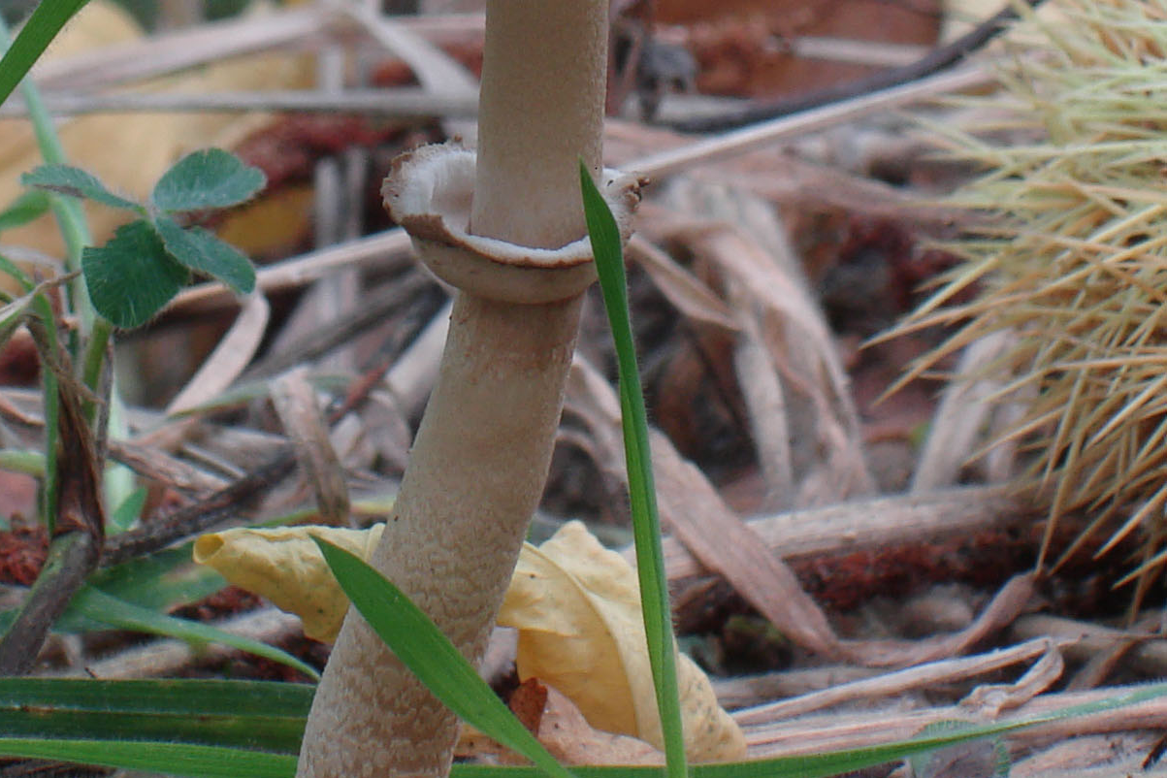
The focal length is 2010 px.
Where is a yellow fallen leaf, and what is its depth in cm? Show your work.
Position in the image: (539, 604)
Opposite edges: (205, 534), (740, 730)
Apparent size = sqrt((740 - 205)**2 + (730 - 534)**2) = 570 px
True size ~ 7.2 cm
Distance from the camera = focal length * true size / apparent size = 2010 * 7.2 / 570 = 25.4 cm
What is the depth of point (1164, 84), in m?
0.29
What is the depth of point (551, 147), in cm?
18.8
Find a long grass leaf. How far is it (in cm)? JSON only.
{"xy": [470, 690], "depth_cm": 20.1}
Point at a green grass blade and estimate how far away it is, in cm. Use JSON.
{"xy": [87, 708], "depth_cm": 24.3}
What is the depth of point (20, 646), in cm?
25.8
